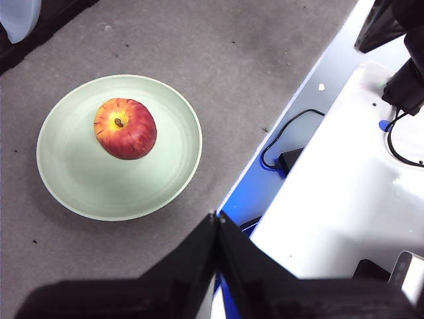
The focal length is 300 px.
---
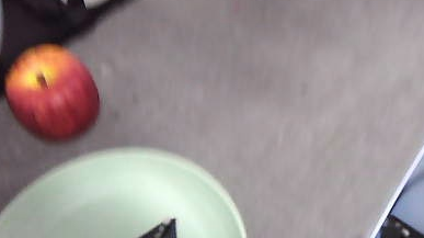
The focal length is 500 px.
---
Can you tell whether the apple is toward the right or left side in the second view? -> left
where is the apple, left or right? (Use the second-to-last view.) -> left
